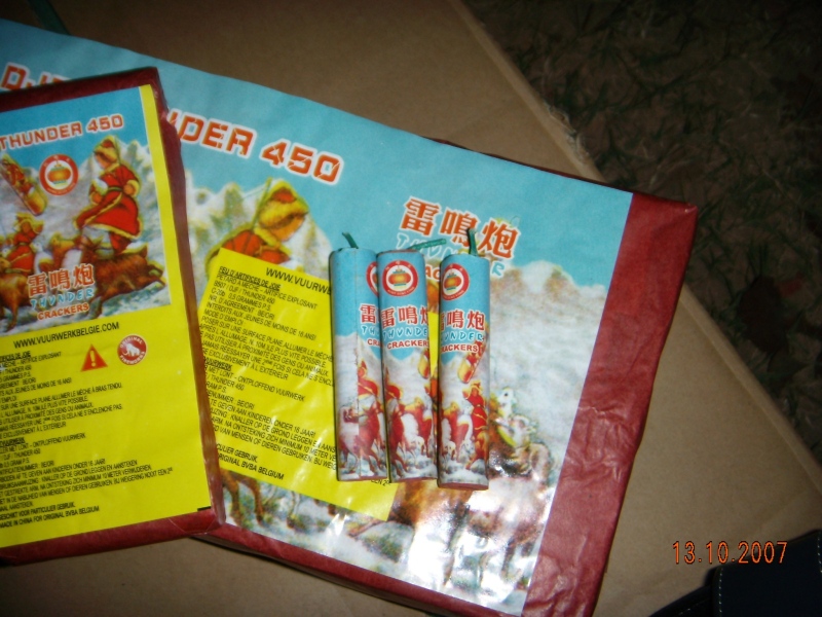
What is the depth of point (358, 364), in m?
0.328
